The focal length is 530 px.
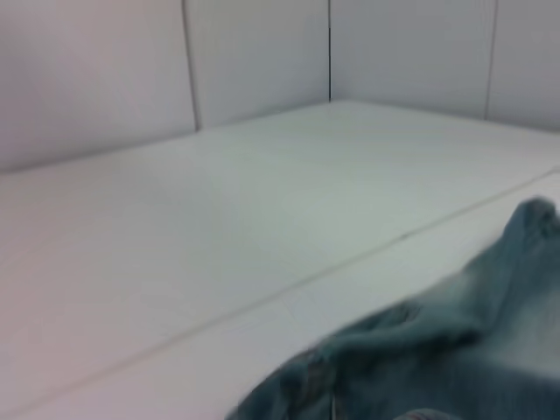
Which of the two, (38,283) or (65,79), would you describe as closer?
(38,283)

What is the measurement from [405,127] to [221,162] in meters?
0.38

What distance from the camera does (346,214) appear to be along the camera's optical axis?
64.3 centimetres

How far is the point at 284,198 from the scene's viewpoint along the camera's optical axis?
70.3 centimetres

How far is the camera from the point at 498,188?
702 millimetres

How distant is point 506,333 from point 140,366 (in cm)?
27.5

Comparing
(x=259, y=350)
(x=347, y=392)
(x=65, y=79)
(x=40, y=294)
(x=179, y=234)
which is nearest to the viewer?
(x=347, y=392)

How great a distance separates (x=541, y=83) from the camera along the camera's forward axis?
3.093 ft

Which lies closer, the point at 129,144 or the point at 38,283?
the point at 38,283

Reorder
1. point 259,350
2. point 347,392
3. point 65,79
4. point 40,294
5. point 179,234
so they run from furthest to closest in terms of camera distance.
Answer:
point 65,79 > point 179,234 > point 40,294 > point 259,350 > point 347,392

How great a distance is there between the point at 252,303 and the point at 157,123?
636mm

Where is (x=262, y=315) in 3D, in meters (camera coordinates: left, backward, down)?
(0.009, -0.448, 0.086)

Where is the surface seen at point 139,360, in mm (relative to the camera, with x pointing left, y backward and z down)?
(100, -401, 111)

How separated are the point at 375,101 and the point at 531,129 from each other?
0.35m

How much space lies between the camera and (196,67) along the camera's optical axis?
1.04 metres

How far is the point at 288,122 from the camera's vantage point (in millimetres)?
1123

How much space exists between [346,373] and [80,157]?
72.6cm

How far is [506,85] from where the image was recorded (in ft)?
3.25

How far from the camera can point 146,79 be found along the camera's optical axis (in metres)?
0.98

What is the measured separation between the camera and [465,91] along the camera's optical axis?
105.2 cm

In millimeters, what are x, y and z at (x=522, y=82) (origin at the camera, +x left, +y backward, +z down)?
(-446, -966, -234)

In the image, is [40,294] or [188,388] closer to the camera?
[188,388]

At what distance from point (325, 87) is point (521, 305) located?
924 mm
